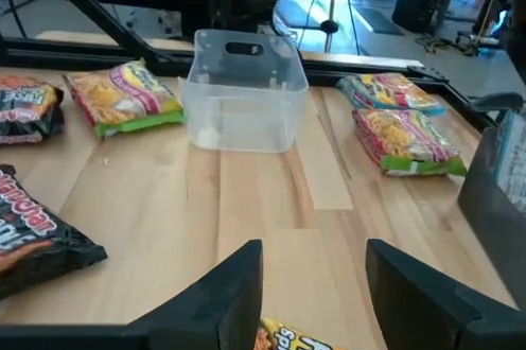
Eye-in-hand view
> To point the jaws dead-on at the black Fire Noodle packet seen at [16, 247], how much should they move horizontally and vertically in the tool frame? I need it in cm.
left by 19.3 cm, then down by 5.9 cm
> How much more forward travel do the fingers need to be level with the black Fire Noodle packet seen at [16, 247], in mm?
approx. 107 mm
